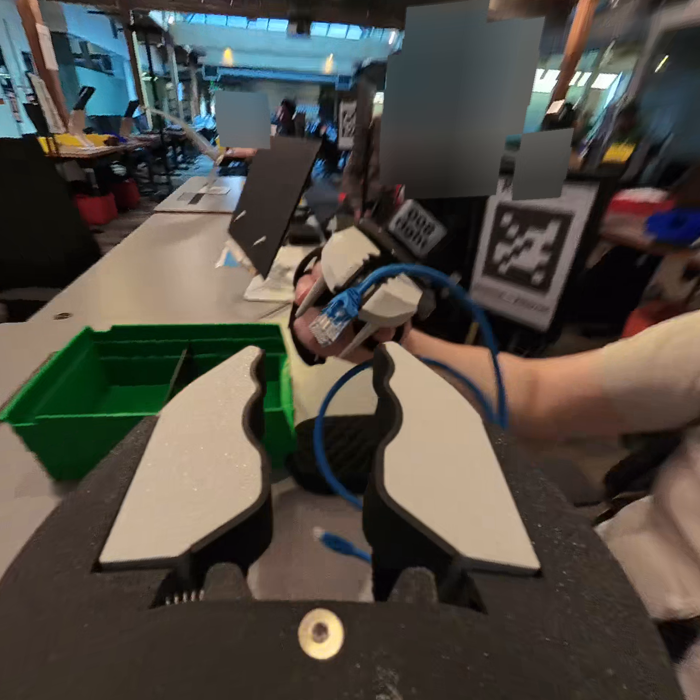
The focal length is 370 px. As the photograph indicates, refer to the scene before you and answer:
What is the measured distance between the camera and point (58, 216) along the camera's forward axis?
131.5 centimetres

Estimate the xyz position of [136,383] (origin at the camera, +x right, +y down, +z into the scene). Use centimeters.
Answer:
(-33.8, 5.4, 55.8)

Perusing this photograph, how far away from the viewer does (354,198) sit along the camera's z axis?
2090mm

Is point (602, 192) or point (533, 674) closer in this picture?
point (533, 674)

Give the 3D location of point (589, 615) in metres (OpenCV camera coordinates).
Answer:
(0.035, 0.040, 0.056)

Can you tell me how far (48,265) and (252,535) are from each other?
5.235 feet

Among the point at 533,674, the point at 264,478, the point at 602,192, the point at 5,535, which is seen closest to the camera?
the point at 533,674

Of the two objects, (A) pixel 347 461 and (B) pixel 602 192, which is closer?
(A) pixel 347 461

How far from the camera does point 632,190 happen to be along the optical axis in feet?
9.207

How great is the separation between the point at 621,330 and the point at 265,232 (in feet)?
8.737

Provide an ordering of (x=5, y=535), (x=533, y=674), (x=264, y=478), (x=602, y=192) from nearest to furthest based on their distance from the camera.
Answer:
(x=533, y=674), (x=264, y=478), (x=5, y=535), (x=602, y=192)

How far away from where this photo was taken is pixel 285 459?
45.4 centimetres

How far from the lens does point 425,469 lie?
0.078m

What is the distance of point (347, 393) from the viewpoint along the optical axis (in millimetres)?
600

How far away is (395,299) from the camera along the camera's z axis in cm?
20.5

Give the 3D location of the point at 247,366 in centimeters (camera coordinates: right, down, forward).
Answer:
(-3.1, 0.5, 11.0)

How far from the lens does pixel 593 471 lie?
4.946 ft

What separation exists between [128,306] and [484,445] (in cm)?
98.4

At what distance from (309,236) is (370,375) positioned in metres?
0.957

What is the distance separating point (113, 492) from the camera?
0.067 meters

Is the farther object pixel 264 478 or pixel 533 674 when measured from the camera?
pixel 264 478

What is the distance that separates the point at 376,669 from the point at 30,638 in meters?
0.048

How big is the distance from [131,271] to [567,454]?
1752 millimetres
